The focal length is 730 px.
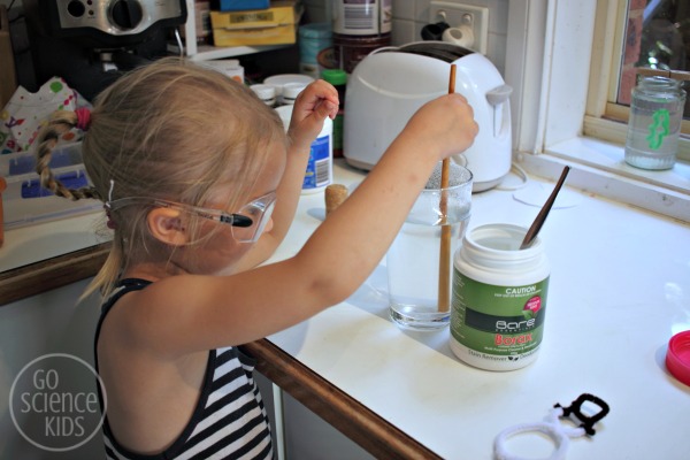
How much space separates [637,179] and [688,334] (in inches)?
18.6

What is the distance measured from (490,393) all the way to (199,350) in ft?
1.02

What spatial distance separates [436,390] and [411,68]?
661 millimetres

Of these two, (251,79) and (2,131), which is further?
(251,79)

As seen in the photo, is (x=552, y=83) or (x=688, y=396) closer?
(x=688, y=396)

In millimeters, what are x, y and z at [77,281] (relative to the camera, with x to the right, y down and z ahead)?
(-413, 79, 1134)

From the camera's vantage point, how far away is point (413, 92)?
128 centimetres

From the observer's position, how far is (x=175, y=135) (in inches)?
30.0

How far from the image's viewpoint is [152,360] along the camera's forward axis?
30.8 inches

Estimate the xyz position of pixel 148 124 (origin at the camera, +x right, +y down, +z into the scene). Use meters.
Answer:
(-0.20, -0.11, 0.76)

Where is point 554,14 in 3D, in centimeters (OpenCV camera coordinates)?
(37, -38, 129)

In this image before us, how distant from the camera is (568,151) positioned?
138cm

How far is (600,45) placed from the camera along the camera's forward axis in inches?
54.2

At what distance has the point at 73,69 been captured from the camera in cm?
140

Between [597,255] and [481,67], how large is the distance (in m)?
0.40

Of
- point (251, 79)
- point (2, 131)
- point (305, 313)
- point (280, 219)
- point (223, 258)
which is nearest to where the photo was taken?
point (305, 313)

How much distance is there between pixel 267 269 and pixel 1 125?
870 millimetres

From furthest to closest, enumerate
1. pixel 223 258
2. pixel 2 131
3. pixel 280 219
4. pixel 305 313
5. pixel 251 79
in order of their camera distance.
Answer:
pixel 251 79
pixel 2 131
pixel 280 219
pixel 223 258
pixel 305 313

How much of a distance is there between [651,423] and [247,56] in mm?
1289

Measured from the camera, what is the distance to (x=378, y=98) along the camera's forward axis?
133 cm

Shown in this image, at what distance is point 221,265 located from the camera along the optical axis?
2.83ft

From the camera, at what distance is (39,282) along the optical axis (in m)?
1.08

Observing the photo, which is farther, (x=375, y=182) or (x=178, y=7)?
(x=178, y=7)
